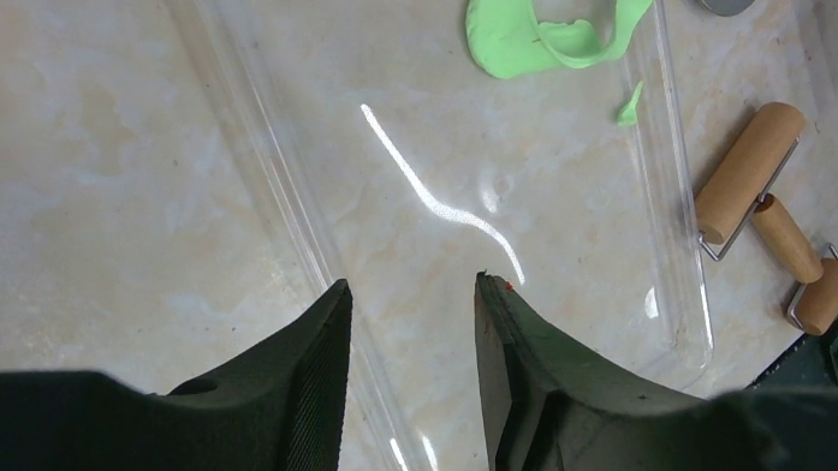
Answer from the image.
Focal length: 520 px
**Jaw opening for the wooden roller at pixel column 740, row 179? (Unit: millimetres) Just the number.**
31

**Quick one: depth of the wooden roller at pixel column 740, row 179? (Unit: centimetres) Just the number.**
34.4

